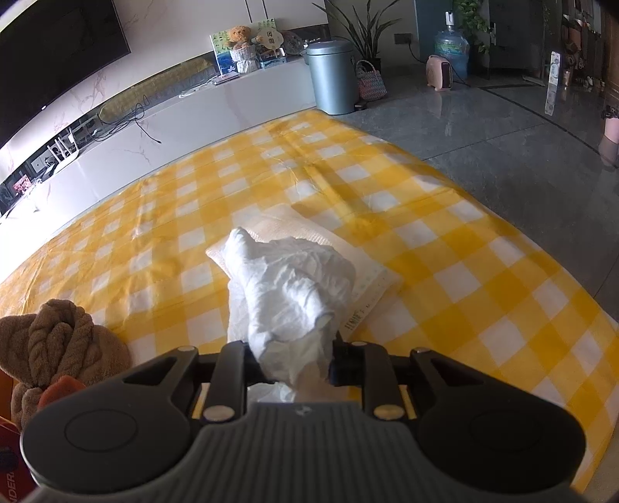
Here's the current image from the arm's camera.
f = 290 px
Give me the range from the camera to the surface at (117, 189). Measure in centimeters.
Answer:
~135.5 cm
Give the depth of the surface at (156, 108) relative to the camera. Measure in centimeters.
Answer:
~125.2 cm
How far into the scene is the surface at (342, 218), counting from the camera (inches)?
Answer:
~10.0 in
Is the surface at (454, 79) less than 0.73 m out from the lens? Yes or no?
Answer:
no
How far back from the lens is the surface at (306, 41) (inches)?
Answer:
~54.3 in
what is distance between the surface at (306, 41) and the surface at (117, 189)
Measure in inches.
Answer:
~55.1 in
